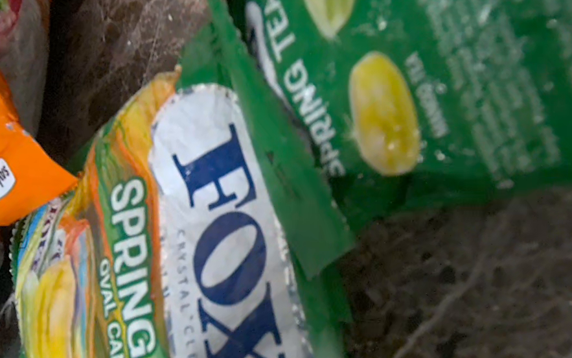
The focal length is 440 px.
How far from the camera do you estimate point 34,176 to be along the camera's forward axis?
14.1 cm

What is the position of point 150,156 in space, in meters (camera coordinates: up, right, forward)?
(0.005, -0.035, 0.113)

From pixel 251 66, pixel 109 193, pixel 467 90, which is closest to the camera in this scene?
pixel 467 90

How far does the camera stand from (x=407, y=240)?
0.098 meters

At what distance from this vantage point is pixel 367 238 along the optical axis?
0.104 m

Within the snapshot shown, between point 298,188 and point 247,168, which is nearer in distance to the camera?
point 298,188

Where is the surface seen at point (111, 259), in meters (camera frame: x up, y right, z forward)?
(-0.020, -0.046, 0.112)

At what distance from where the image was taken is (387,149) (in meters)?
0.070

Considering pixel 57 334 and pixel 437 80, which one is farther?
pixel 57 334

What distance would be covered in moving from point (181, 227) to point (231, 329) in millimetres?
26

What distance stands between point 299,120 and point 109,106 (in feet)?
0.410

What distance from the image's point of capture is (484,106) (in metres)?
0.062

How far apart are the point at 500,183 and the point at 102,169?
0.336 ft

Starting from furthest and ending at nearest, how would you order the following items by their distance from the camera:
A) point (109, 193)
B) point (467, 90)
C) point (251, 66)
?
point (109, 193) → point (251, 66) → point (467, 90)

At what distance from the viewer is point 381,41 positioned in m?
0.067

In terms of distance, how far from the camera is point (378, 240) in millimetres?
103

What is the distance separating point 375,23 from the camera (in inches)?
2.65

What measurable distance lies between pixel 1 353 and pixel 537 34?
0.929 feet

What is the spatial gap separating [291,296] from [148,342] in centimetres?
3.9

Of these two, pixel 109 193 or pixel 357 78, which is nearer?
pixel 357 78

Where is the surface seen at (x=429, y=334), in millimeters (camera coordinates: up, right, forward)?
(-32, 31, 93)

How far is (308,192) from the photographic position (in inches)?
3.05

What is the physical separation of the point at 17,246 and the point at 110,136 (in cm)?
7.4
